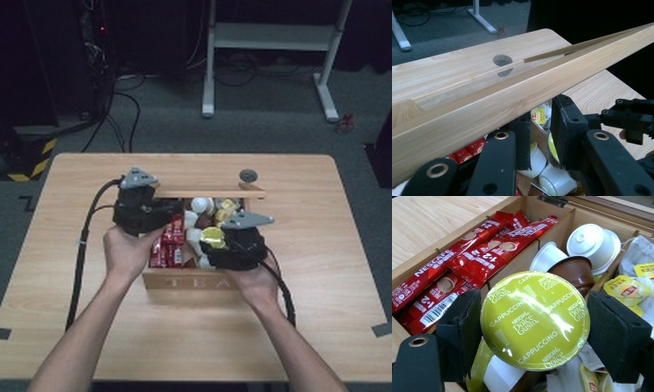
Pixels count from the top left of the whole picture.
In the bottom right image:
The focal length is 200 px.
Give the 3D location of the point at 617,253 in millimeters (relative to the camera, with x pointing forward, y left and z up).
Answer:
(199, -92, 39)

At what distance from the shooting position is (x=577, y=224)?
0.23 m

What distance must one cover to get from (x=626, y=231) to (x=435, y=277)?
0.19m

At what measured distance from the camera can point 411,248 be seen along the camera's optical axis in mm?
311

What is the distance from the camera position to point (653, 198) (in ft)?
0.63

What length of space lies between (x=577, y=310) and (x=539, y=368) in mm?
30

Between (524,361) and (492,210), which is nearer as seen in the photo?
(524,361)

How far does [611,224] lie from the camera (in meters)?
0.21

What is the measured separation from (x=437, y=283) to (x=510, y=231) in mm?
96

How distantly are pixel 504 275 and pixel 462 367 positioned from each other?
115mm

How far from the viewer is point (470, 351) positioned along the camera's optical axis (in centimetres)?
7.7

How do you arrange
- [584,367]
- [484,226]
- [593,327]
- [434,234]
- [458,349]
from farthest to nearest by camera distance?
[434,234], [484,226], [584,367], [593,327], [458,349]

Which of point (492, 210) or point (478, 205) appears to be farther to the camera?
point (478, 205)

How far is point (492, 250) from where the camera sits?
17.8cm

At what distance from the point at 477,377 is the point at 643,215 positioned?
20.4 cm

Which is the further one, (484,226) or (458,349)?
(484,226)

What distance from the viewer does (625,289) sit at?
0.18 meters

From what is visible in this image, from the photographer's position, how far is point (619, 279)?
0.18 meters

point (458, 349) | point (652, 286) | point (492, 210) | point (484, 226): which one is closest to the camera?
point (458, 349)

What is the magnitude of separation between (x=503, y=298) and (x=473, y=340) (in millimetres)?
22

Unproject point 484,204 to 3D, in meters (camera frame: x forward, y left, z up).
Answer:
(0.384, 0.074, 0.170)

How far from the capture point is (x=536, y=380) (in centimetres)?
14.0

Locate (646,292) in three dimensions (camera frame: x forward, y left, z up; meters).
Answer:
(0.168, -0.102, 0.001)
